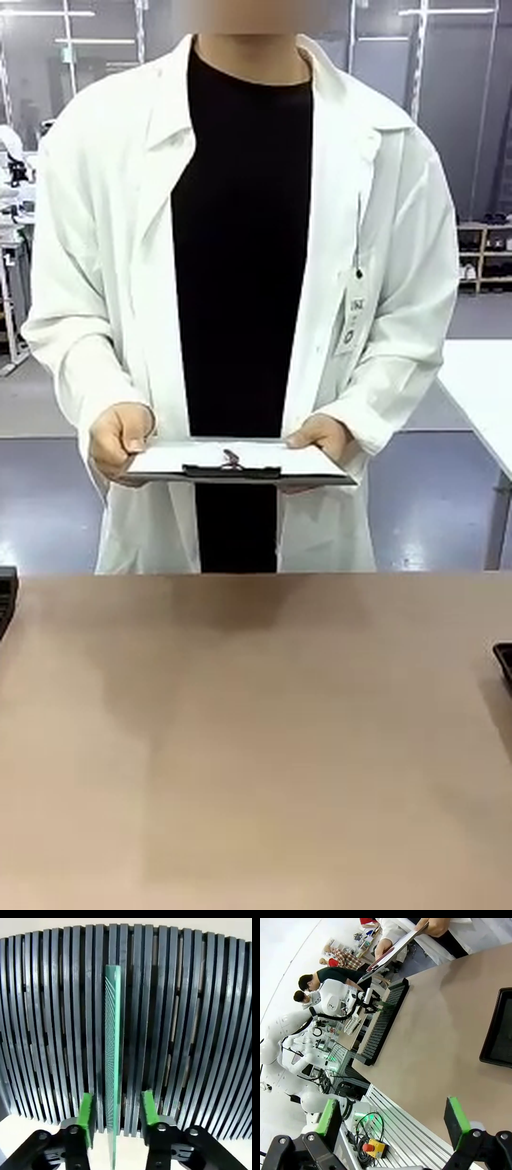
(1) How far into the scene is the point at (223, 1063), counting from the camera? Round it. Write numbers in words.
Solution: Fourteen centimetres.
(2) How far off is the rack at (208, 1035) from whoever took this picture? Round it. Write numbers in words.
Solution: Thirteen centimetres.
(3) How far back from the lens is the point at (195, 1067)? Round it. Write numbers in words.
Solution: Fourteen centimetres.
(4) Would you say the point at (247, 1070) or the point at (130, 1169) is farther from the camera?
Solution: The point at (130, 1169).
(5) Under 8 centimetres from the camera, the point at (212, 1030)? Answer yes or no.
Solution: No.
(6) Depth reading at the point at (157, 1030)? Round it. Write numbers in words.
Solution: Fourteen centimetres.
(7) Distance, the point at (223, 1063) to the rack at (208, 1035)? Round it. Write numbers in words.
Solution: Three centimetres.
